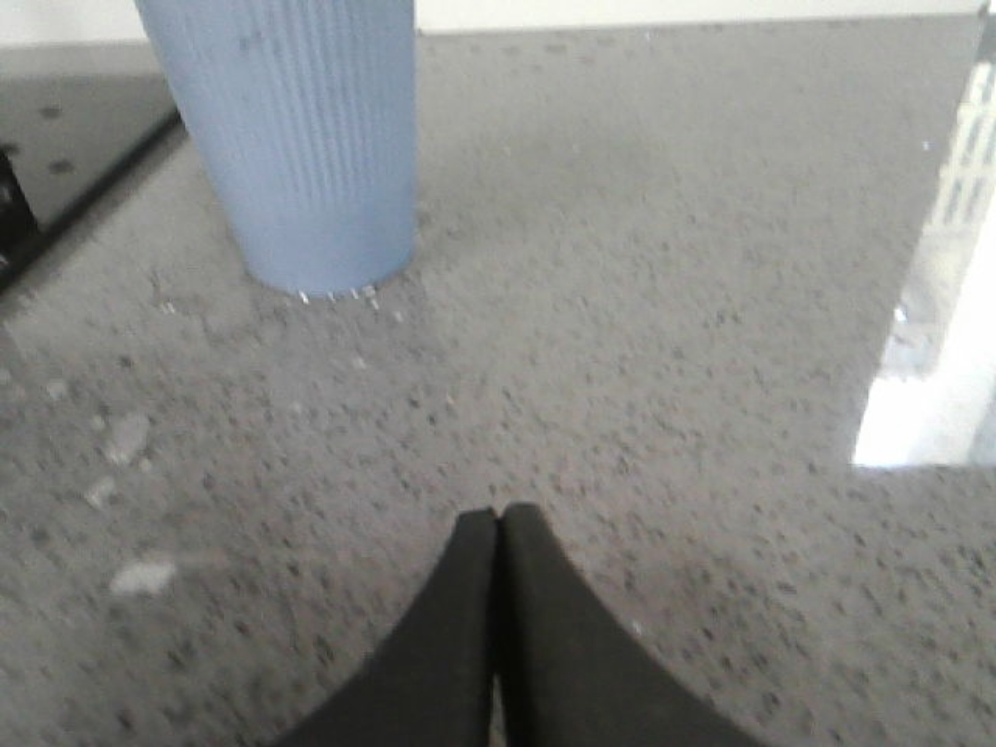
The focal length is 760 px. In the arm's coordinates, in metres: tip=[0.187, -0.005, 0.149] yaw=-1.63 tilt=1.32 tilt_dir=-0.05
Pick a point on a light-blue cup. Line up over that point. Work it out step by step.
Light-blue cup: at (296, 89)
Going straight down, the gripper lands at: (522, 691)
Error right in the image ≈ -0.049 m
Error up in the image ≈ 0.126 m
Image right, in the arm's axes = (cos(yaw), sin(yaw)) = (cos(-1.63), sin(-1.63)) = (-0.059, -0.998)
Image up, in the arm's axes = (-sin(yaw), cos(yaw)) = (0.998, -0.059)
Move = error right * image right + error up * image up = -0.049 * (-0.059, -0.998) + 0.126 * (0.998, -0.059) = (0.129, 0.041) m
Goal = tip + move = (0.187, -0.005) + (0.129, 0.041) = (0.316, 0.036) m
Length of the move = sqrt(0.129^2 + 0.041^2) = 0.135 m
Already lined up (within 0.02 m)? 0.135 >= 0.02, so no
